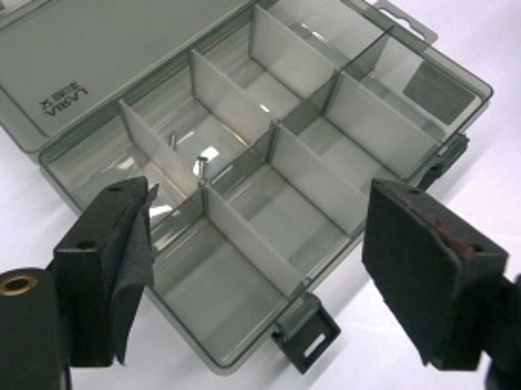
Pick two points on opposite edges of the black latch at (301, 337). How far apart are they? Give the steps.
Actual size: about 2.6 cm
Edge pixels: (285, 353), (327, 314)
Size in the image = sqrt((327 - 285)^2 + (353 - 314)^2) = 57 px
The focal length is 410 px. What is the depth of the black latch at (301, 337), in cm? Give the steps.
Distance from the camera = focal length * actual size / size in the image = 410 * 2.6 / 57 = 18.7 cm
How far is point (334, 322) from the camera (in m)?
0.185
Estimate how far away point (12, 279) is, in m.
0.070
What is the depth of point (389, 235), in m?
0.089
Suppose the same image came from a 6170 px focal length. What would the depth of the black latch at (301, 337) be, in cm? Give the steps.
Distance from the camera = focal length * actual size / size in the image = 6170 * 2.6 / 57 = 281.4 cm
